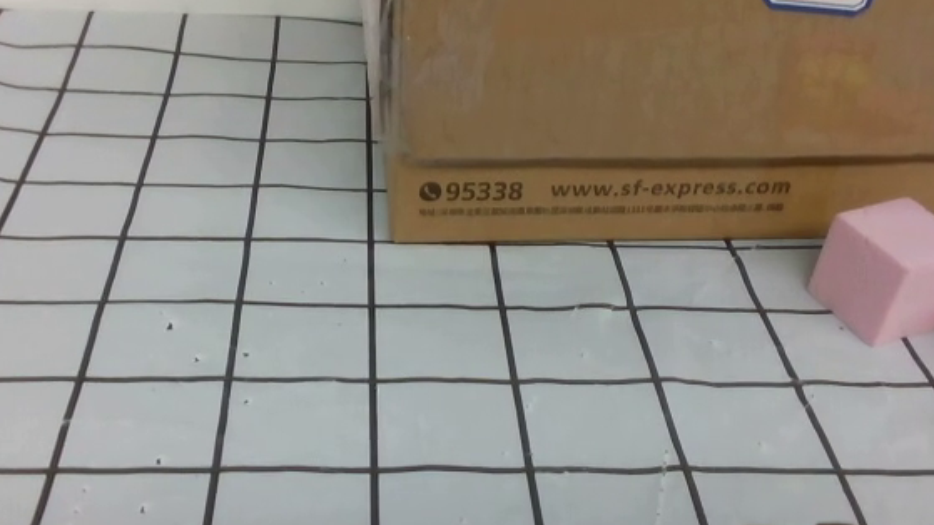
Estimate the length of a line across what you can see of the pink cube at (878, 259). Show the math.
True size ≈ 5.2 cm
Endpoints: (878, 204), (878, 343)
Apparent size = 343 - 204 = 139 px
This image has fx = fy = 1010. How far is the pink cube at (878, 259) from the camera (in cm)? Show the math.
Distance from the camera = focal length * true size / apparent size = 1010 * 5.2 / 139 = 37.8 cm
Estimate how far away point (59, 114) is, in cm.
48.0
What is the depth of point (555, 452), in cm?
32.5
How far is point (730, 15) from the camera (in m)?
0.345
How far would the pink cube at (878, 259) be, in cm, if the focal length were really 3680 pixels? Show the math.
Distance from the camera = focal length * true size / apparent size = 3680 * 5.2 / 139 = 137.7 cm
